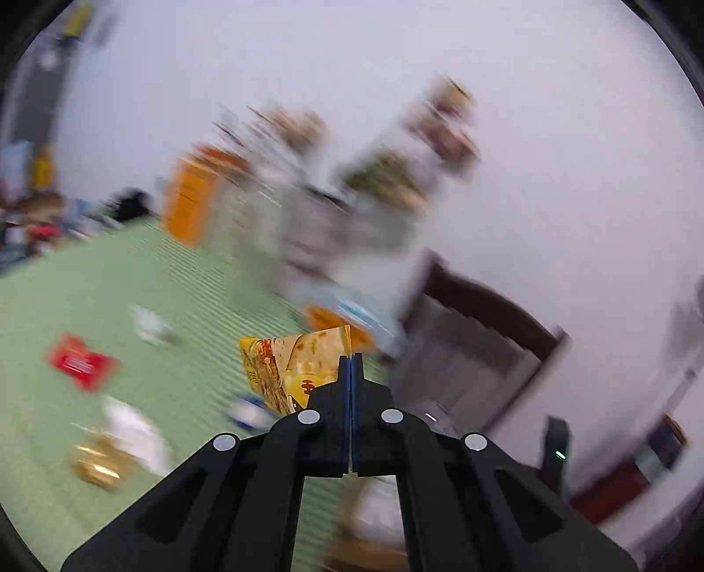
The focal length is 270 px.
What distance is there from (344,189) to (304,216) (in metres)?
0.094

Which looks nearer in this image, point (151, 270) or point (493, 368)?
point (151, 270)

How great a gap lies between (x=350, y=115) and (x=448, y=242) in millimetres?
380

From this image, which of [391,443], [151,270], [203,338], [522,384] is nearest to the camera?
[391,443]

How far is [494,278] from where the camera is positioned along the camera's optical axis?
59.3cm

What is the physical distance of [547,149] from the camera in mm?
439

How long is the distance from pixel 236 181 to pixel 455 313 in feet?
1.903

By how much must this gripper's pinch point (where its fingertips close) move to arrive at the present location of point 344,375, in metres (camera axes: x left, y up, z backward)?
(0.001, 0.002, 0.023)

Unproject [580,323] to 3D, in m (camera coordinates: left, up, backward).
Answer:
(-0.656, -0.078, -0.558)

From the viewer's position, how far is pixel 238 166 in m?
0.559

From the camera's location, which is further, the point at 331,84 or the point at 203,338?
the point at 331,84

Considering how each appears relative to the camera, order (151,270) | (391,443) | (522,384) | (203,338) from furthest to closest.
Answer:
1. (522,384)
2. (151,270)
3. (203,338)
4. (391,443)

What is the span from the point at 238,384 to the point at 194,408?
7.9cm

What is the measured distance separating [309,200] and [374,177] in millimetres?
132

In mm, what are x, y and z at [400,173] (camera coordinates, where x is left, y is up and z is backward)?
(-99, 237, -480)

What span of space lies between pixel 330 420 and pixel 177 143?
986 mm

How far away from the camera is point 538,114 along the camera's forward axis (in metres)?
0.410

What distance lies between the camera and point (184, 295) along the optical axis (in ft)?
1.509

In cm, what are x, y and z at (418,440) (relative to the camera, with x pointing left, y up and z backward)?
(-1.9, -4.0, -6.6)

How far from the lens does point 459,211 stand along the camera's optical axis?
0.562 meters

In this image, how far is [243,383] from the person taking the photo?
14.09 inches

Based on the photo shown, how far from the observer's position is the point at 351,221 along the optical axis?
63.8 centimetres

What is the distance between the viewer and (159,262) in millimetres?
513

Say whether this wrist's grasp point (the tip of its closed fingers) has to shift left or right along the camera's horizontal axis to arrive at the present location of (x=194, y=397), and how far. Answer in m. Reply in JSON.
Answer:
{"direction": "left", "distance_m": 0.205}

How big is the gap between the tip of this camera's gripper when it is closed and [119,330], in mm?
413

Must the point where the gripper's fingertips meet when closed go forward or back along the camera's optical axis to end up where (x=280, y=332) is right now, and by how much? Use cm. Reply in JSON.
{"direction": "forward", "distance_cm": 35.7}

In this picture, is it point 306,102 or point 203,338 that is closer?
point 203,338
